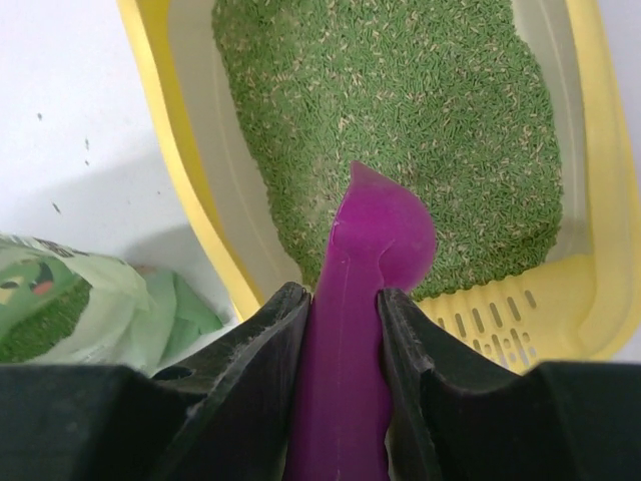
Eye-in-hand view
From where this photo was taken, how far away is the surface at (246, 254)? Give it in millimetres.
318
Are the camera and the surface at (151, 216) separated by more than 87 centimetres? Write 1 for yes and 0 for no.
0
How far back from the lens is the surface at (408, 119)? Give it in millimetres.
332
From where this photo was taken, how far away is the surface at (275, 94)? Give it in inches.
14.5
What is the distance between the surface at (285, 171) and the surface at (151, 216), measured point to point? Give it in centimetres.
15.3
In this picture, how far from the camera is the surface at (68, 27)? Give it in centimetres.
43.0
